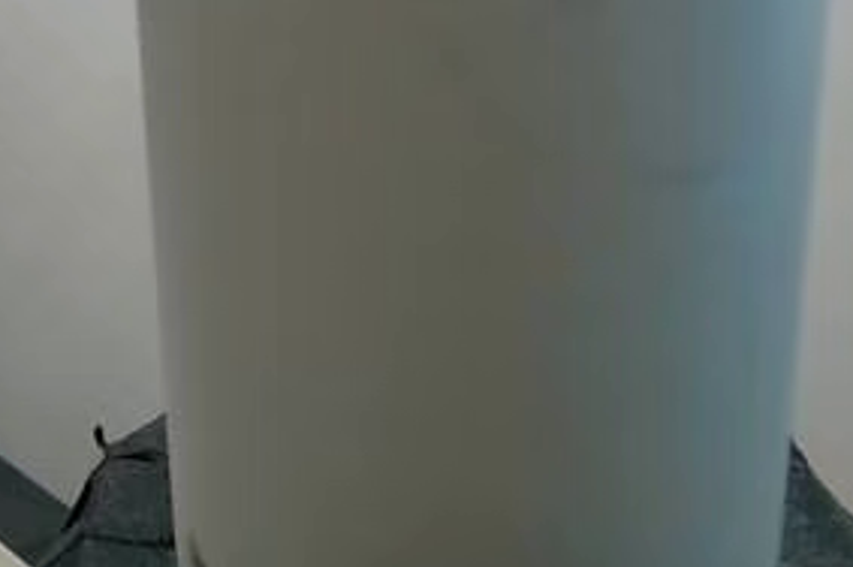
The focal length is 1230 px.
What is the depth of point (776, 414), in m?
0.06
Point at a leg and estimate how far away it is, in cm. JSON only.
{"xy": [483, 164], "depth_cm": 5.3}
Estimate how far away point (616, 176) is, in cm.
5.3
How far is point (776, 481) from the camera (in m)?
0.06
